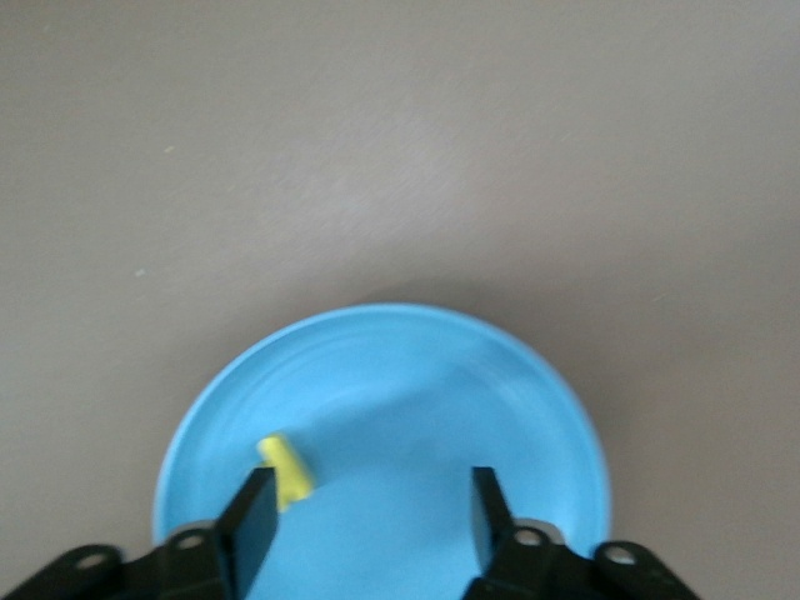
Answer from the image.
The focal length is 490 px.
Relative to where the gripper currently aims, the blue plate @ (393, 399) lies 0.5 cm right and 1.3 cm up.
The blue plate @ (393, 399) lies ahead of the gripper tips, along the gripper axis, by 6.4 cm.
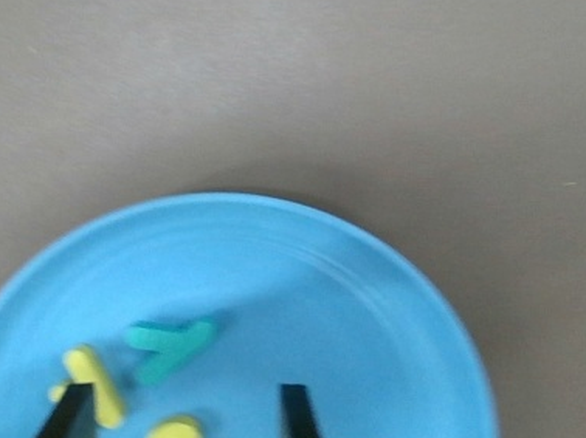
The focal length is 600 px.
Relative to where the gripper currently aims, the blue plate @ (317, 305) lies 4.6 cm right and 1.2 cm up.
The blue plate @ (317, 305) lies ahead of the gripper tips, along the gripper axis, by 6.4 cm.
